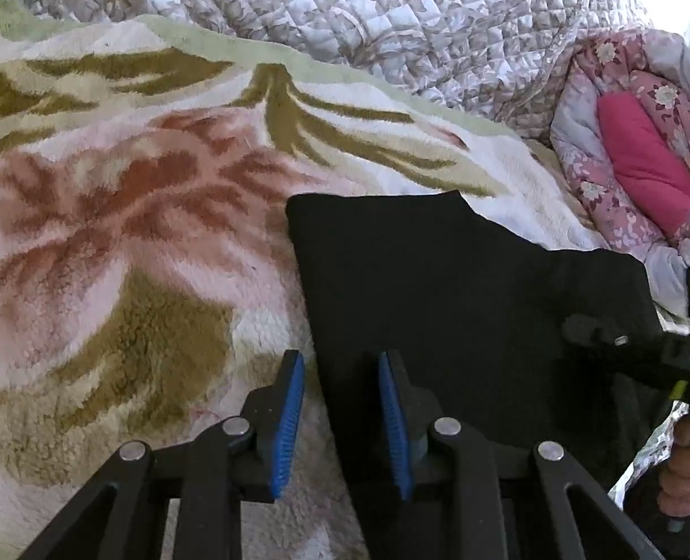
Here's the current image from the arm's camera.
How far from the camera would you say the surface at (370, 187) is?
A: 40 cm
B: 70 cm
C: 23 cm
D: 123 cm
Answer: C
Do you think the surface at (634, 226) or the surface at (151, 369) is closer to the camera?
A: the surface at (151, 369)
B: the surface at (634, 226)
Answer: A
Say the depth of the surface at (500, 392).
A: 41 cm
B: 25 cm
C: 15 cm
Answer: C
